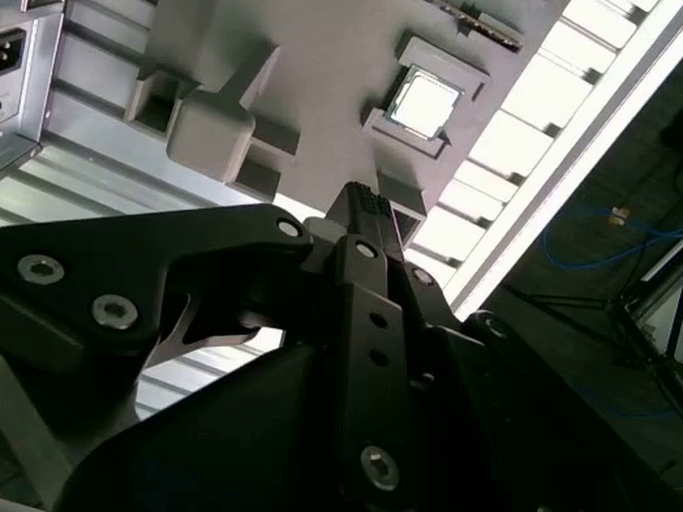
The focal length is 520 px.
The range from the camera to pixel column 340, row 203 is 6.3 inches.
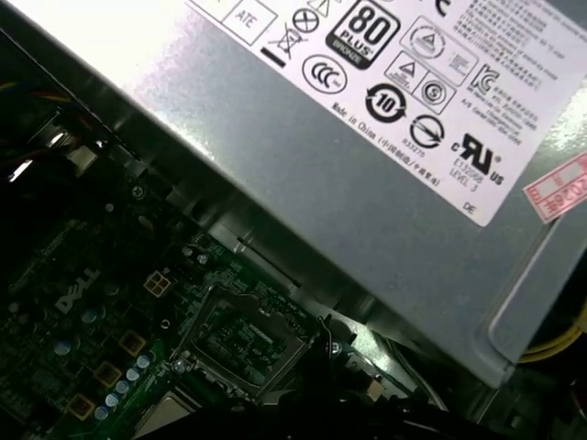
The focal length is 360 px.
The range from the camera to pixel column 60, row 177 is 6.4 inches.
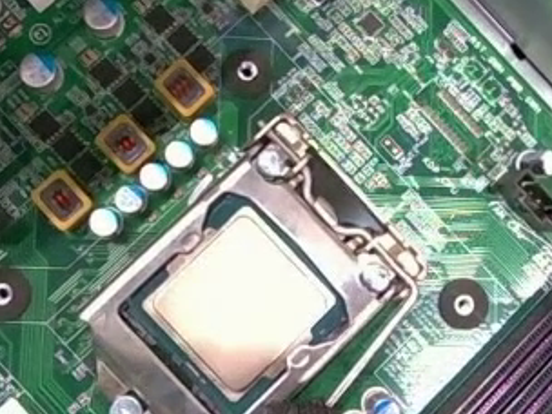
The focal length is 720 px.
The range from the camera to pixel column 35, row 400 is 6.3 inches.
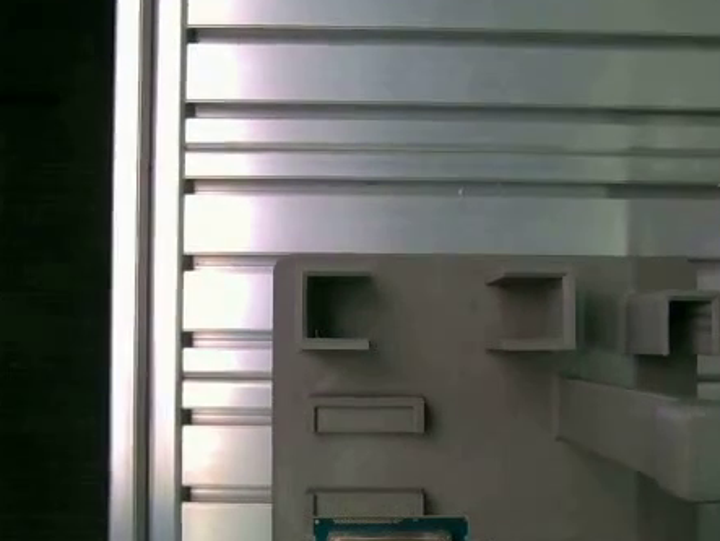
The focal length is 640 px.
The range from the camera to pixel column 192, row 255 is 13.3 inches.
